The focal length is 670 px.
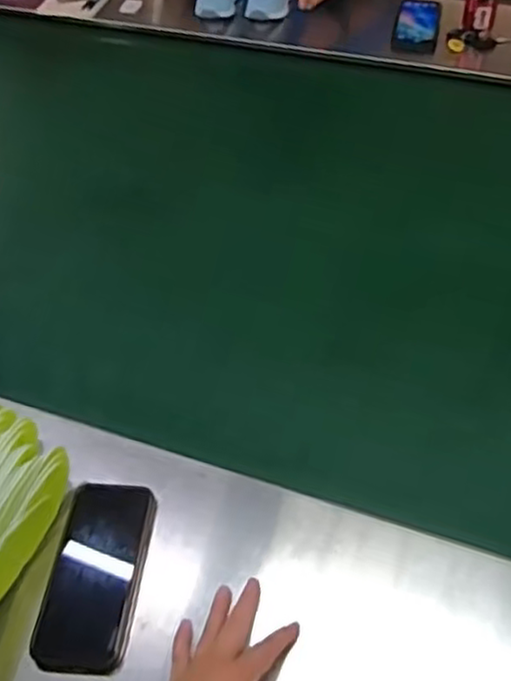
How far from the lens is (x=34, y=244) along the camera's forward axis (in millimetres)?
1009

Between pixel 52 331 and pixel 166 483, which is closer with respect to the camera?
pixel 166 483

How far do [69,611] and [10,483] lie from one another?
119mm

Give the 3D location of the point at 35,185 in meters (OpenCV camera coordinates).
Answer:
(-0.388, -0.279, 1.177)

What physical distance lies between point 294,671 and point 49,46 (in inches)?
50.31

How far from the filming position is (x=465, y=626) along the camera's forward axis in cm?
60.5

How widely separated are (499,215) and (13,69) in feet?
3.60

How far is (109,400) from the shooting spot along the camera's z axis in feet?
2.52

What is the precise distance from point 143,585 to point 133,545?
3.5 cm

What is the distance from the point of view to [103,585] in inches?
24.85

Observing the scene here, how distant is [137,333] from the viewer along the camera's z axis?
0.83m

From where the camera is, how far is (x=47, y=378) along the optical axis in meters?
0.80

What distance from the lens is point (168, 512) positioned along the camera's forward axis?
26.89 inches

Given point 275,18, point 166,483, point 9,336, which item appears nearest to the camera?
point 166,483

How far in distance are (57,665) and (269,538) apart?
0.20 metres

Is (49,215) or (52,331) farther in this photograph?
(49,215)

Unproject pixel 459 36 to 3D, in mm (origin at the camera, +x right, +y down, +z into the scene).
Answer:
(366, -549, 1136)

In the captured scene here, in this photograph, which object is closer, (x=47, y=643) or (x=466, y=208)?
(x=47, y=643)

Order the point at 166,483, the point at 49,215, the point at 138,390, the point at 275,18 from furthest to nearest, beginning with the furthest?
the point at 275,18 → the point at 49,215 → the point at 138,390 → the point at 166,483

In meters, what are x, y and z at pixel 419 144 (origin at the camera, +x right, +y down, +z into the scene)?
(0.227, -0.273, 0.896)

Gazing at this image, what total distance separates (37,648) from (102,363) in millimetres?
298

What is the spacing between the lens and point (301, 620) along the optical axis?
0.62 m

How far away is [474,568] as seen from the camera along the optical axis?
63.4cm
